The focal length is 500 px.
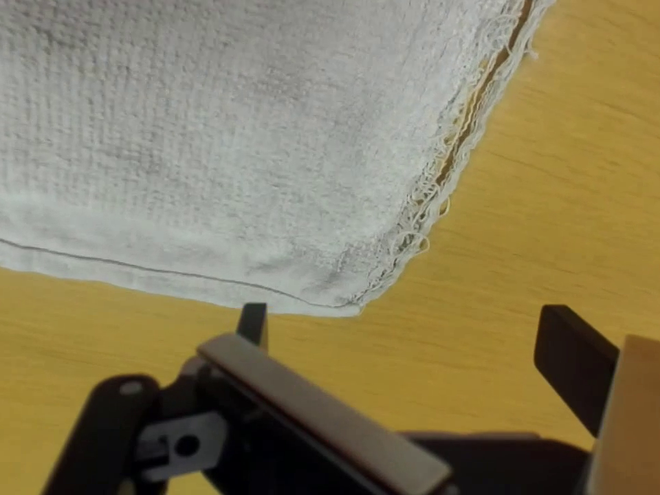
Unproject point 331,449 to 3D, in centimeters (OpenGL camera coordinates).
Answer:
(0.0, -3.3, -8.1)

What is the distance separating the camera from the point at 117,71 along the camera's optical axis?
0.679ft

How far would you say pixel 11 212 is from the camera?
237 millimetres

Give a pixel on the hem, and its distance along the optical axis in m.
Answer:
[93, 268], 0.263 m

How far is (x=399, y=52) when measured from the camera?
21.9cm

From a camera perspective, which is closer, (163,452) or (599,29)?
(163,452)

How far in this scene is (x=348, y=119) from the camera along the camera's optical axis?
0.233 meters

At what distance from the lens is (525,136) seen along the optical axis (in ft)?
0.818

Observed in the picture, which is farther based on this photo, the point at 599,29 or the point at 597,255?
the point at 597,255

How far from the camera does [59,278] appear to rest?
0.873ft

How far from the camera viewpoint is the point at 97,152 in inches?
8.86

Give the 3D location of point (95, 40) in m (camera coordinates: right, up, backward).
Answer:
(-0.094, 0.083, -0.199)

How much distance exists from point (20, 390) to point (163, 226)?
155 mm

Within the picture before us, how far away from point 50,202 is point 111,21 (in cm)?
9.1

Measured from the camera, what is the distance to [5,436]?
32.4 cm

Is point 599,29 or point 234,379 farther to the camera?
point 599,29

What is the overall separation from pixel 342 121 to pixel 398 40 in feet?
0.136

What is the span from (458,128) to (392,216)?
0.176 feet
